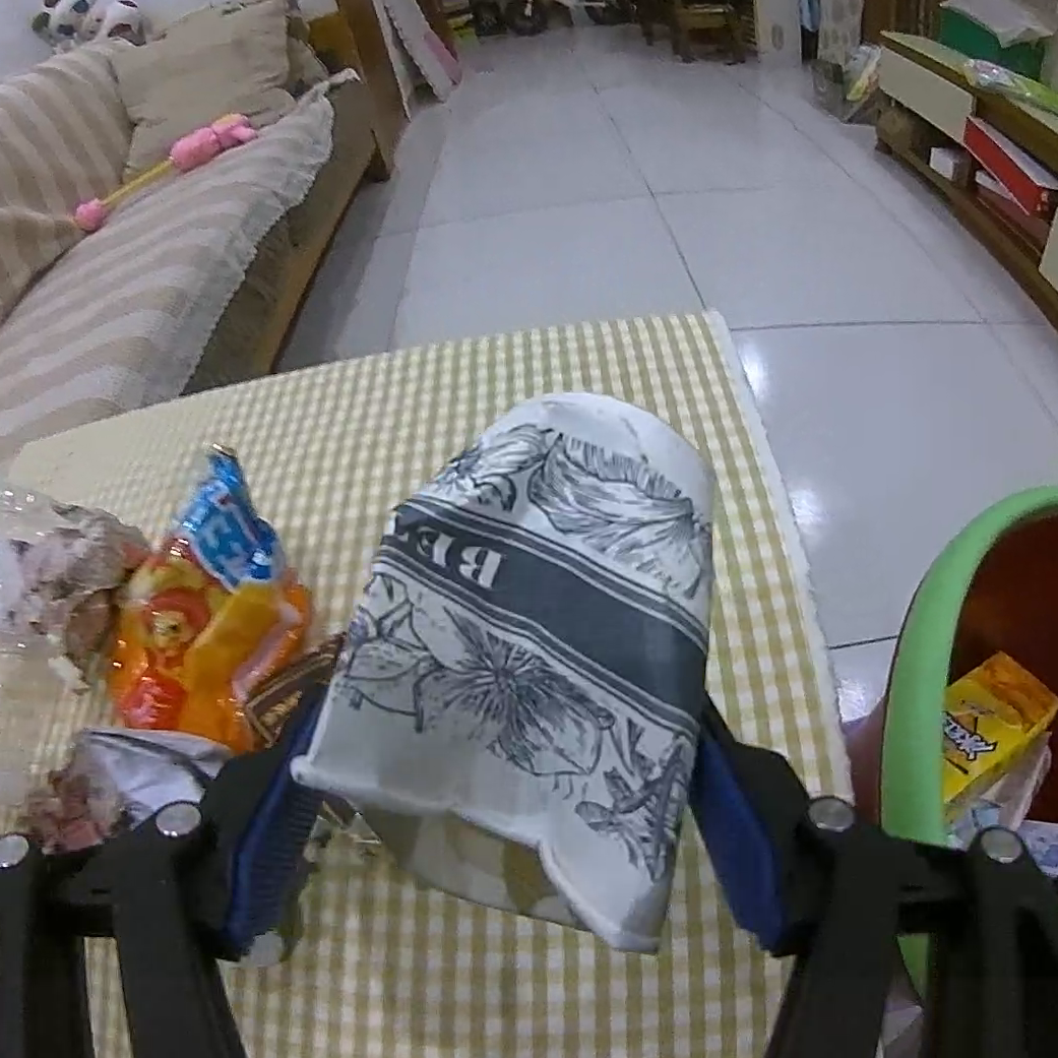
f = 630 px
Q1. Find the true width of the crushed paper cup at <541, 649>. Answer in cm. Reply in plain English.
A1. The physical width of the crushed paper cup at <541, 649> comes out to 5.3 cm.

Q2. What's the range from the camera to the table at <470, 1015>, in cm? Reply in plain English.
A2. The camera sees the table at <470, 1015> at a depth of 15.4 cm.

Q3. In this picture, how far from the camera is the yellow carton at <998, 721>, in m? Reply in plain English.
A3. The distance from the camera to the yellow carton at <998, 721> is 0.234 m.

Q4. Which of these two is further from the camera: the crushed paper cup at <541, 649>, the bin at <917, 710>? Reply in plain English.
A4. Between the crushed paper cup at <541, 649> and the bin at <917, 710>, the greater distance from the camera belongs to the bin.

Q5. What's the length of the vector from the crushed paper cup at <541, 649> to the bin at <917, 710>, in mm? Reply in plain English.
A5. The straight-line distance between the crushed paper cup at <541, 649> and the bin at <917, 710> is 138 mm.

